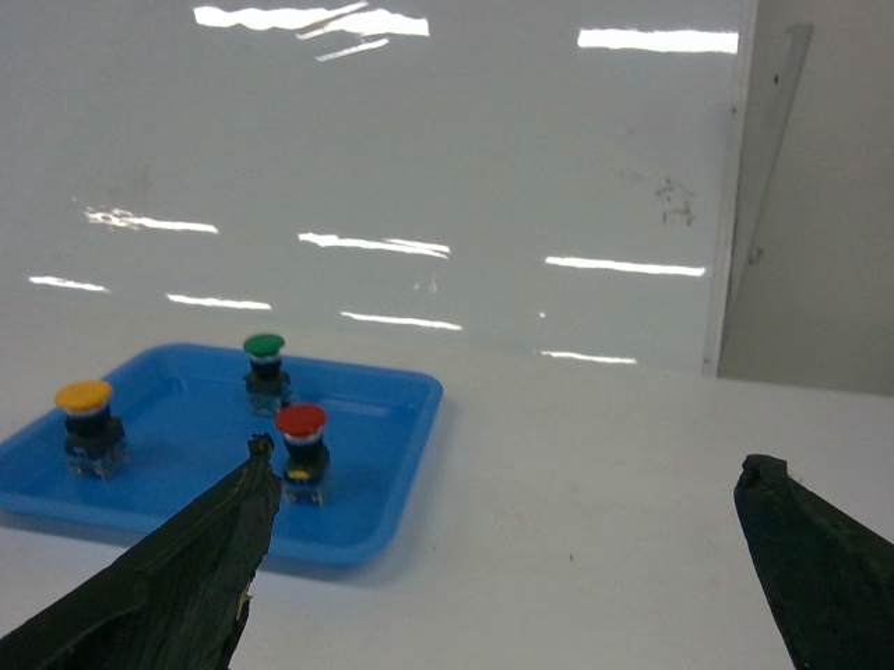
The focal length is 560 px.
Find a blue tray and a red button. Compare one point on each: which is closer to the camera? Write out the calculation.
Blue tray: pixel (178, 401), depth: about 57.1 cm
Red button: pixel (302, 419), depth: about 42.1 cm
Compare the depths: 42.1 < 57.1
Closer: red button
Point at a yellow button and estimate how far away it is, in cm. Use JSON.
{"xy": [85, 397], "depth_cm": 43.2}
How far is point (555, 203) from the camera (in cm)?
73.3
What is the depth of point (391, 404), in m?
0.585
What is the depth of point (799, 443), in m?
0.575
